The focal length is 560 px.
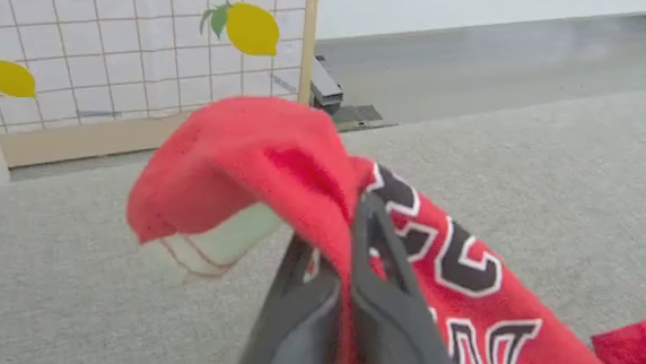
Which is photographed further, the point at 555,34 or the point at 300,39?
the point at 555,34

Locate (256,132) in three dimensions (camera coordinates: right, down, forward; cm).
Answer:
(-1.1, -0.8, 9.0)

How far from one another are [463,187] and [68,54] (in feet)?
1.979

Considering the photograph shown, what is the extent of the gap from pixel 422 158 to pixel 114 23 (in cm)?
53.1

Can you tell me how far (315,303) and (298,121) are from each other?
0.032 meters

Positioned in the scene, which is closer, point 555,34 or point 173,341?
point 173,341

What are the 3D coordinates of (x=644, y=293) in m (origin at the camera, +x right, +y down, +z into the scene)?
(0.170, 0.059, 0.291)

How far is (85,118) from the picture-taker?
79.9 cm

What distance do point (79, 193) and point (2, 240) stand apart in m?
0.047

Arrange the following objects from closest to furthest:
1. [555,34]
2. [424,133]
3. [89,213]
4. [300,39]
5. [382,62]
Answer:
[89,213], [424,133], [300,39], [382,62], [555,34]

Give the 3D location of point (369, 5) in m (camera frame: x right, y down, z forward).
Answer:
(0.085, -0.327, 1.003)

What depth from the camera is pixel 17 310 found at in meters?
0.244

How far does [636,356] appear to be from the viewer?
0.236 metres

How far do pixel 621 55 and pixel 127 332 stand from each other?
4.531 feet

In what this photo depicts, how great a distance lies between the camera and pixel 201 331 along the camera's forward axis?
0.804 ft

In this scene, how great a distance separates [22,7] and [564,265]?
67.8 cm

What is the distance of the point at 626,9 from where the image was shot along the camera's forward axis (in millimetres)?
1280

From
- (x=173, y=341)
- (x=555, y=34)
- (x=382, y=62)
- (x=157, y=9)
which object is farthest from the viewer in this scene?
(x=555, y=34)

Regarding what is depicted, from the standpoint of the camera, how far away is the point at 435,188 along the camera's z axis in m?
0.343

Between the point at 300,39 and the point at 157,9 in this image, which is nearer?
the point at 157,9

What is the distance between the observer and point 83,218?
294 mm

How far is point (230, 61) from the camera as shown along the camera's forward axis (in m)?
0.821

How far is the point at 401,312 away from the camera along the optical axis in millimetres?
74
